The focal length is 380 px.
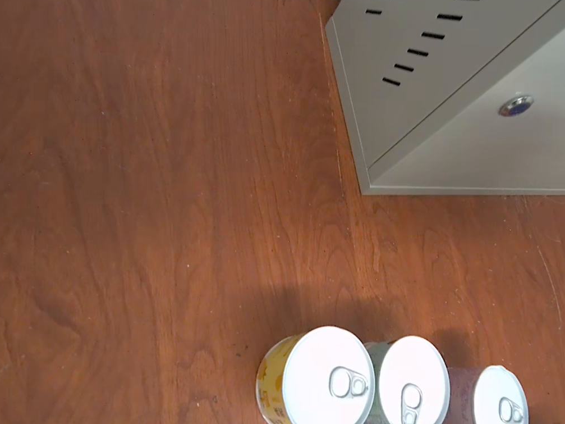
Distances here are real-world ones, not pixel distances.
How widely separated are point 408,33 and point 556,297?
1.379 feet

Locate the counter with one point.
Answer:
(506,267)

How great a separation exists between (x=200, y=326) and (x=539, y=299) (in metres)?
0.45

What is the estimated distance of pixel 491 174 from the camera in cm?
42.6

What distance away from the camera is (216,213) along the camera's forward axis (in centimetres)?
35.0

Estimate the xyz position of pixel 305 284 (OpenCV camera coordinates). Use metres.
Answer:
(0.024, 0.064, 0.355)

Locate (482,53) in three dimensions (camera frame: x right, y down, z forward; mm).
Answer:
(148, -110, 262)

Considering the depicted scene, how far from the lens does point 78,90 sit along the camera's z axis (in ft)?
1.14

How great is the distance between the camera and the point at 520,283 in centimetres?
46.5

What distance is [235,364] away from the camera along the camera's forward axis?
1.020 ft

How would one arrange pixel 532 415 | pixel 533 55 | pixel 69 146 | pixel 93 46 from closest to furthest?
pixel 533 55 < pixel 69 146 < pixel 93 46 < pixel 532 415

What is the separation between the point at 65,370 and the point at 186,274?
0.09 m

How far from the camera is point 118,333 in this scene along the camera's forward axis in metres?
0.29

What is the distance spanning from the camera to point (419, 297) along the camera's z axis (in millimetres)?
395

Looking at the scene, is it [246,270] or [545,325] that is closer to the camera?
[246,270]

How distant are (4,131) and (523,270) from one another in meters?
0.57

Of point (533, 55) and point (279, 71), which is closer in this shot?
point (533, 55)

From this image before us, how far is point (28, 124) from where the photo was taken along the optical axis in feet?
1.07
